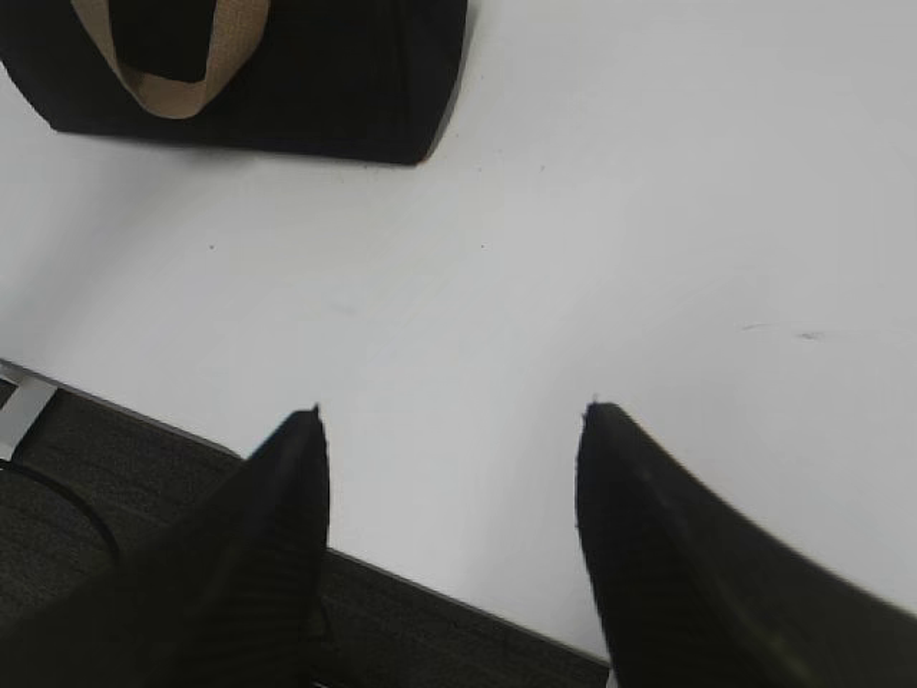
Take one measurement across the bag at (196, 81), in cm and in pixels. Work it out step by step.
True size ≈ 25.5 cm
Edge pixels: (13, 81), (454, 81)
Size in the image = 454 − 13 = 441 px
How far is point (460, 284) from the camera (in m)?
0.368
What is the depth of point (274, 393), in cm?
34.6
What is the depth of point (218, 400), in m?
0.346
